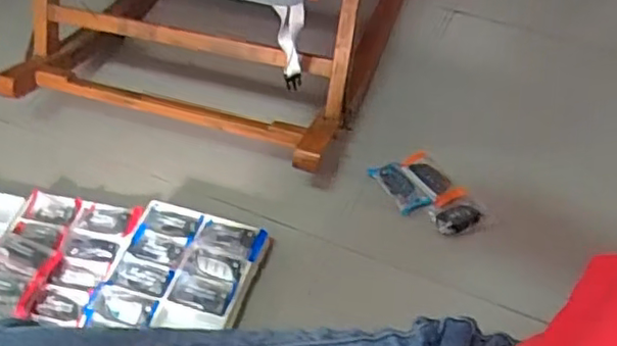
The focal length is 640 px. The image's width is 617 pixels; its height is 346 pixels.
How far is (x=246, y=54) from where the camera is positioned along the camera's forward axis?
0.89 metres

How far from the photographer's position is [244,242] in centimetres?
83.0

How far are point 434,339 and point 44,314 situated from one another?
56.8 cm

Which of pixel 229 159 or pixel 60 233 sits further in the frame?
pixel 229 159

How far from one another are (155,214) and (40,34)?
35.9 centimetres

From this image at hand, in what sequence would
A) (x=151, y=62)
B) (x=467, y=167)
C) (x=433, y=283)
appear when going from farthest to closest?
(x=151, y=62), (x=467, y=167), (x=433, y=283)

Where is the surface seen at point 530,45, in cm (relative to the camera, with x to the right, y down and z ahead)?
(35.0, -20.1, 100.9)

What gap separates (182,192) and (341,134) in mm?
243

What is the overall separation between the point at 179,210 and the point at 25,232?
0.700ft

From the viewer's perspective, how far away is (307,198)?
93.1 centimetres

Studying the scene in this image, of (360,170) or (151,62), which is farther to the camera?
(151,62)

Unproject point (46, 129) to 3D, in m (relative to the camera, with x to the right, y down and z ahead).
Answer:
(-0.418, -0.070, 1.027)

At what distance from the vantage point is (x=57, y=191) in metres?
0.94

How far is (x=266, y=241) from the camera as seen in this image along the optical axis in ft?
2.74

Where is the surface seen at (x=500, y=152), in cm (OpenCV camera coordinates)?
(29.7, -3.2, 99.2)

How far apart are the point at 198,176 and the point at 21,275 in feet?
0.91

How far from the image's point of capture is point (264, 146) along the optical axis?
3.199ft

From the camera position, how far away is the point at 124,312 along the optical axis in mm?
781

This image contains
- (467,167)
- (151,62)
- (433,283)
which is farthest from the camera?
(151,62)

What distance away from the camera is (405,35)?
1140 mm

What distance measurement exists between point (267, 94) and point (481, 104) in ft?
1.14

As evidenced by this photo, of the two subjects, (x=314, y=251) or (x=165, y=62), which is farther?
(x=165, y=62)

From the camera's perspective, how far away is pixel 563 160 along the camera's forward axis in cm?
99.1
